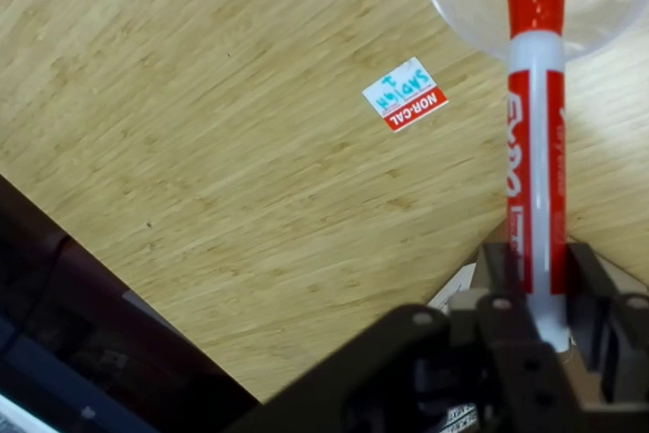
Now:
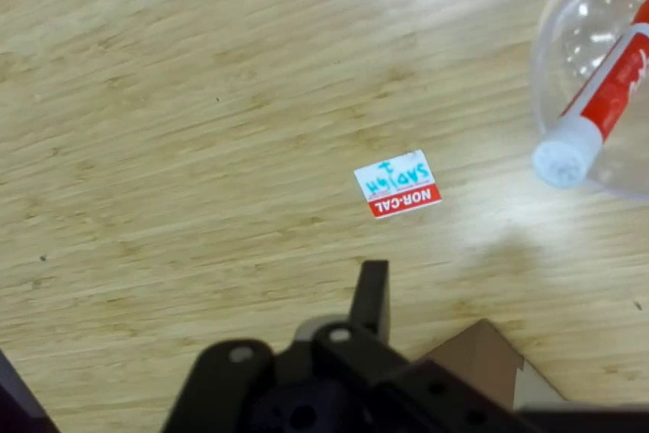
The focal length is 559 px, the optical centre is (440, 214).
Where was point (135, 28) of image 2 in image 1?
[143, 7]
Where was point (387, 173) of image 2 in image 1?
[391, 87]
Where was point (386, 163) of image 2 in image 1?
[388, 77]
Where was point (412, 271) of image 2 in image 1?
[442, 174]
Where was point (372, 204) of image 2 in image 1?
[388, 119]
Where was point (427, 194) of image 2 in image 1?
[433, 97]
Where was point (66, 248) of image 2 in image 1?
[162, 212]
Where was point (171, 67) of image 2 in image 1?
[182, 35]
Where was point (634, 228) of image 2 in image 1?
[644, 84]
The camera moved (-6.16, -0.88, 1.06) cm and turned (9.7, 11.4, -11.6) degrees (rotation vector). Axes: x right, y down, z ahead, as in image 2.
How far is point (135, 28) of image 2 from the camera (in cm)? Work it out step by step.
Match in image 1: (143, 7)
Lens distortion: small
With the camera's turn undone = (143, 7) rotated by (-9.7, -11.4, 11.6) degrees = (51, 20)
Disparity in x = 51 - 135 = -84 px
Pixels from centre = 51 - 440 = -389 px
Depth = (focal length * move right - pixels from centre * move ahead) / disparity = (559 * (-6.16) - (-389) * 1.06) / (-84) = (-3443.44 - (-412.34)) / (-84) = -3031.1 / (-84) = 36.1 cm
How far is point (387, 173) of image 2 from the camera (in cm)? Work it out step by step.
Match in image 1: (391, 87)
Lens distortion: small
With the camera's turn undone = (391, 87) rotated by (-9.7, -11.4, 11.6) degrees = (296, 162)
Disparity in x = 296 - 387 = -91 px
Pixels from centre = 296 - 440 = -144 px
Depth = (focal length * move right - pixels from centre * move ahead) / disparity = (559 * (-6.16) - (-144) * 1.06) / (-91) = (-3443.44 - (-152.64)) / (-91) = -3290.8 / (-91) = 36.2 cm
